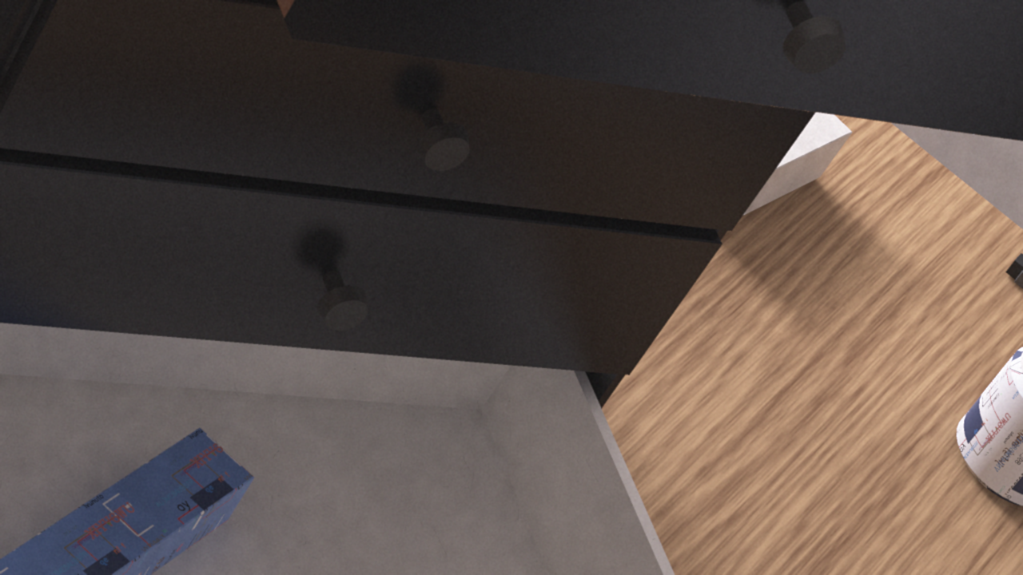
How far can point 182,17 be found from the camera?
5.295ft

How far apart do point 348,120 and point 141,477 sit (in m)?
0.253

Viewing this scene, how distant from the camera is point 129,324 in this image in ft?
5.817

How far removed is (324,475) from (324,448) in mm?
22

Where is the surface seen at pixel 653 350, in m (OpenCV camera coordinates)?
(0.093, 0.042, 2.206)

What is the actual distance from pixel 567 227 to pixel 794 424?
43.7 centimetres

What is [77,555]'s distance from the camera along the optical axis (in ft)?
5.791

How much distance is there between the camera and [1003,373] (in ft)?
7.402

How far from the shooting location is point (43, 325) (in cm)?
175.1

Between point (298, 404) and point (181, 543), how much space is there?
0.572 feet

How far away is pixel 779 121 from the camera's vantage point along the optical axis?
182.2cm

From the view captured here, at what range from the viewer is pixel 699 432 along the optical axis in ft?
7.111

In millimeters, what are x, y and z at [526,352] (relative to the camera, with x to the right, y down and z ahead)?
(8, 37, 1905)

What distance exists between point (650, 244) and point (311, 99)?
0.263 metres

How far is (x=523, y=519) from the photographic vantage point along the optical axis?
2.013 meters

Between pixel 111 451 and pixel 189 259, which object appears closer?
pixel 189 259

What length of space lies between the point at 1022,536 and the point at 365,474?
51.3 cm

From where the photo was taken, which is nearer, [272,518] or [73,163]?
[73,163]

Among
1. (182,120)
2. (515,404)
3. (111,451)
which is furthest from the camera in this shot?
(515,404)

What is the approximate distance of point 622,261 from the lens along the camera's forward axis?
187.0 centimetres

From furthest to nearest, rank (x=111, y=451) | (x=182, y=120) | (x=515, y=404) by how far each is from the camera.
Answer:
(x=515, y=404) → (x=111, y=451) → (x=182, y=120)

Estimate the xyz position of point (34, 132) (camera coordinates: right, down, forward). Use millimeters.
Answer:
(-233, -76, 1640)
